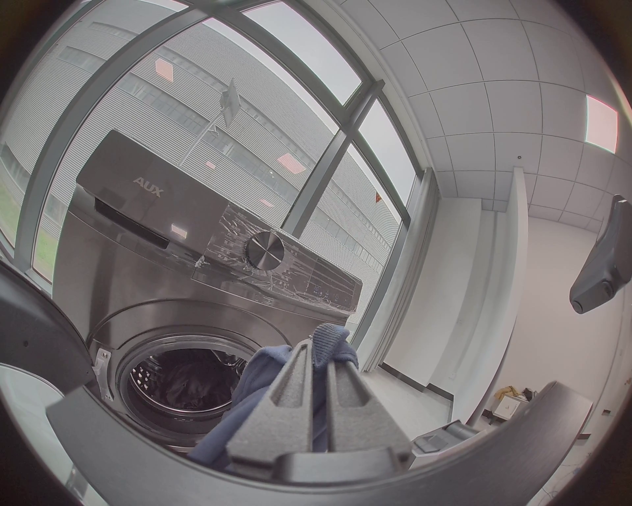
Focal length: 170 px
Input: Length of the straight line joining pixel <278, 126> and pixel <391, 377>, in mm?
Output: 2916mm
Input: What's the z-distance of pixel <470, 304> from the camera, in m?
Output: 1.749m
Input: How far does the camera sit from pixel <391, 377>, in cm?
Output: 184.5cm
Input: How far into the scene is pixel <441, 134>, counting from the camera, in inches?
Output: 56.0in
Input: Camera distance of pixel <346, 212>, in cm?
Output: 140.1cm
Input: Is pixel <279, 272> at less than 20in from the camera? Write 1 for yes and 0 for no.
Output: 1
